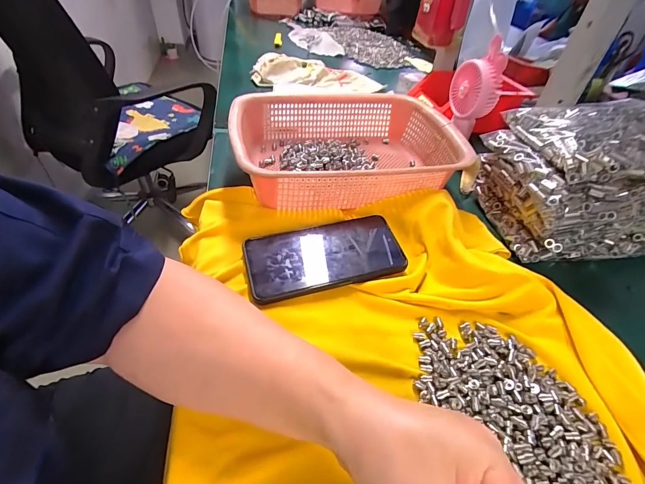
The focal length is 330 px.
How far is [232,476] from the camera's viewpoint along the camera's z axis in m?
0.219

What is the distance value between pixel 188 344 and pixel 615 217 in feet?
1.339

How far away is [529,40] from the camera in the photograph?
886mm

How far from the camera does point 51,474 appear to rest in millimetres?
359

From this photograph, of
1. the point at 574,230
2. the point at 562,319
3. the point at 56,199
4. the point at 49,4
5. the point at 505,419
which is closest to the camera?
the point at 56,199

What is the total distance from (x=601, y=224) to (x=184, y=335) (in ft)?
1.417

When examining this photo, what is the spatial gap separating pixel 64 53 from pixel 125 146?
0.919 ft

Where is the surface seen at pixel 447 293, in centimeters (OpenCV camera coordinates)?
(12.8, 5.2, 34.2)

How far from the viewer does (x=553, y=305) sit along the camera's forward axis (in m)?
0.332

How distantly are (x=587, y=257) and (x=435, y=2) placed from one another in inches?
19.08

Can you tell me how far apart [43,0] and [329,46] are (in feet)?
2.143

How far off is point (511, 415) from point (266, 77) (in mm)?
710

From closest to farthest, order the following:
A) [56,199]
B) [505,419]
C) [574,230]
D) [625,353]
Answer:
[56,199]
[505,419]
[625,353]
[574,230]

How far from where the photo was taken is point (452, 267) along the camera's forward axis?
35.2 centimetres

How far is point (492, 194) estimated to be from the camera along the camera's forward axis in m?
0.441

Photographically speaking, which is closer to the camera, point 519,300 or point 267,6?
point 519,300

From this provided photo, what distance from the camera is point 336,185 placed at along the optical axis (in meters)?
0.378

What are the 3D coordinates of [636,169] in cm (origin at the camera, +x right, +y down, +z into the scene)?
(30.5, -7.0, 32.4)

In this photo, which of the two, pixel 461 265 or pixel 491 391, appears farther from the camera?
pixel 461 265

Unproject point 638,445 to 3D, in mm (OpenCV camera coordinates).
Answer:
(235, 151, 247)

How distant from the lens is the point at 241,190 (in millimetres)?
419

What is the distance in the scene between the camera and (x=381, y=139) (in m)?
0.563
